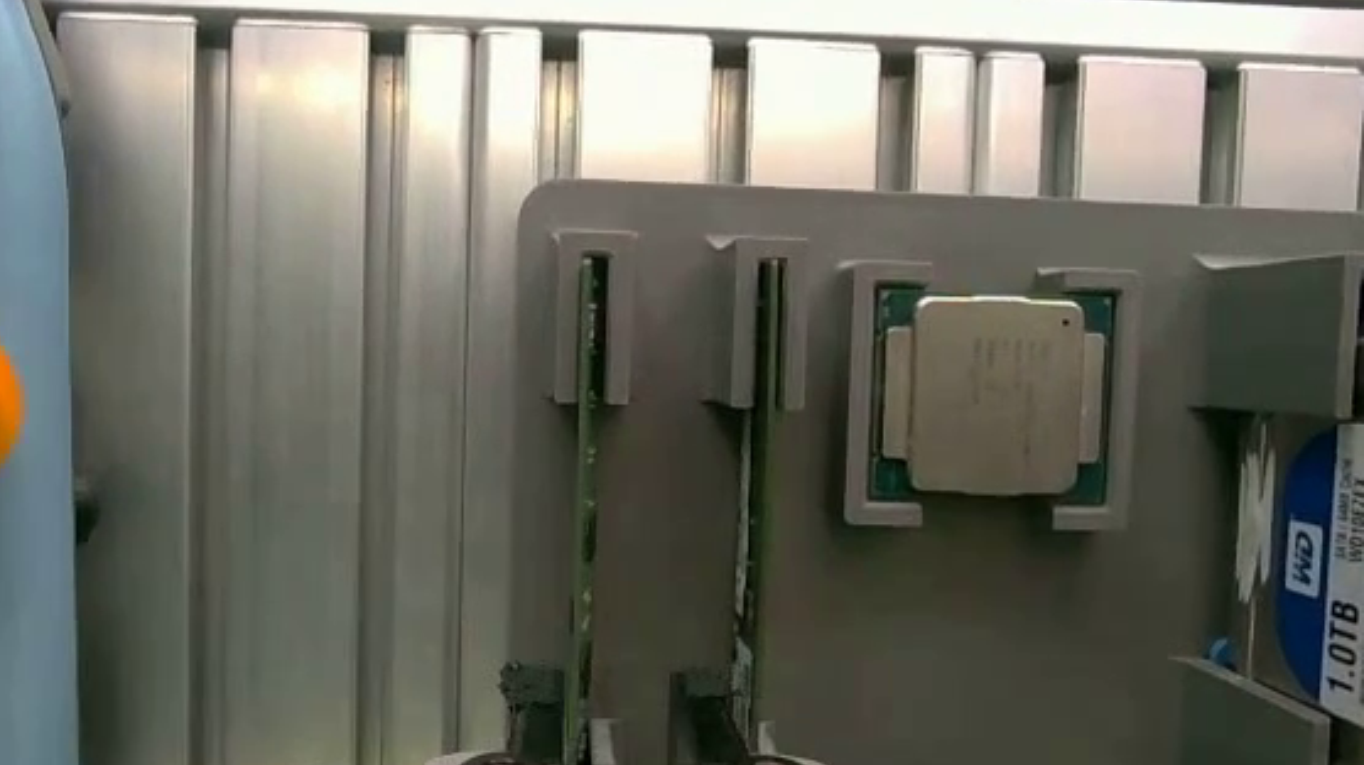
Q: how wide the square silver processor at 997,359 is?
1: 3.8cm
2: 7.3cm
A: 1
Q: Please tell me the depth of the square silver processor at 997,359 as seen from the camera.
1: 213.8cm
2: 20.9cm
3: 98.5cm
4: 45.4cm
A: 2
